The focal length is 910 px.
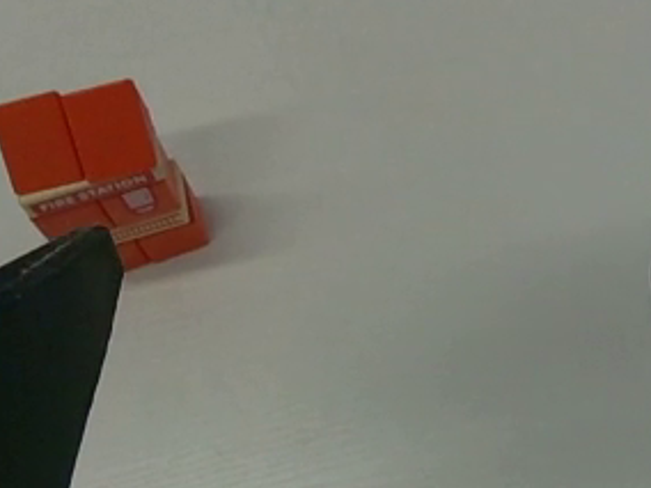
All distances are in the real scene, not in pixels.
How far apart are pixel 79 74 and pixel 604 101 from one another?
287 mm

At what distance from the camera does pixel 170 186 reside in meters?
0.400

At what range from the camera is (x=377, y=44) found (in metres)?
0.488

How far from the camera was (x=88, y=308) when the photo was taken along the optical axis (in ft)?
0.467

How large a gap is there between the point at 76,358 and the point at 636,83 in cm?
39.1

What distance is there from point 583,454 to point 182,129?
255mm

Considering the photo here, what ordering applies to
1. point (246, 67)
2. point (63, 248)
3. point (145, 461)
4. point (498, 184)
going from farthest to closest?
point (246, 67), point (498, 184), point (145, 461), point (63, 248)

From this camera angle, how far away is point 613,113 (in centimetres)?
45.4

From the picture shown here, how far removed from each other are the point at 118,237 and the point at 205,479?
11.3cm

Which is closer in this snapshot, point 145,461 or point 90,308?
point 90,308

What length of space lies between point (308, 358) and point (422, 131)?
13.0cm

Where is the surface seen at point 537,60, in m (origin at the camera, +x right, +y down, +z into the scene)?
(0.114, -0.098, 0.471)

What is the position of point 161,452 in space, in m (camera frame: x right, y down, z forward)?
(-0.072, 0.090, 0.418)

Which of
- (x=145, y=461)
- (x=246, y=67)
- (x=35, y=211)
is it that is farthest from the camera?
(x=246, y=67)

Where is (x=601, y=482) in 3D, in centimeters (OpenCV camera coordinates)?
(11.7, 9.9, 38.9)

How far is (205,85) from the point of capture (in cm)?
49.1

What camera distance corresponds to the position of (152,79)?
498mm

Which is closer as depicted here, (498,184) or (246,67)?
(498,184)

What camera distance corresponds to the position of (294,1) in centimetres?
50.7

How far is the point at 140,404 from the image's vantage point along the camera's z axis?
428mm

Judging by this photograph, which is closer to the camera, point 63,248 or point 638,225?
point 63,248

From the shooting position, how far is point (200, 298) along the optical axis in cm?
44.4

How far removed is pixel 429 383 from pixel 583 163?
13.4 cm
